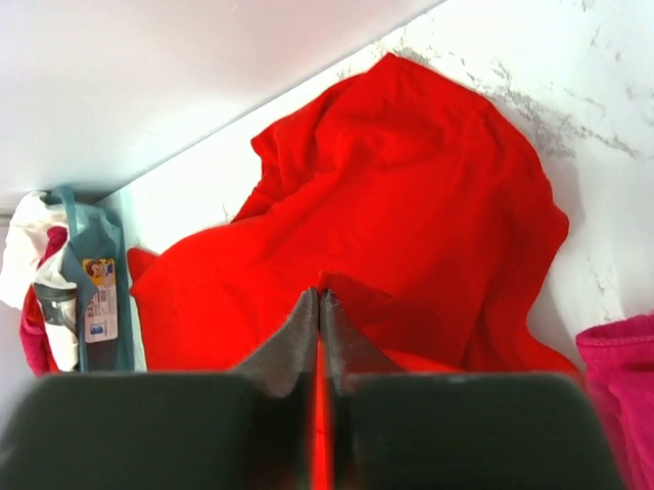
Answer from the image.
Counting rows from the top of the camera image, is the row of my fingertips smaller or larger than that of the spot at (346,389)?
smaller
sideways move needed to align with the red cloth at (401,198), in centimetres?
5.7 to the right
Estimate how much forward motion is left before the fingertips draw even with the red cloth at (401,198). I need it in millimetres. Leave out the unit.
130
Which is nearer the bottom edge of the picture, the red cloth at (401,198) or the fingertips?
the fingertips
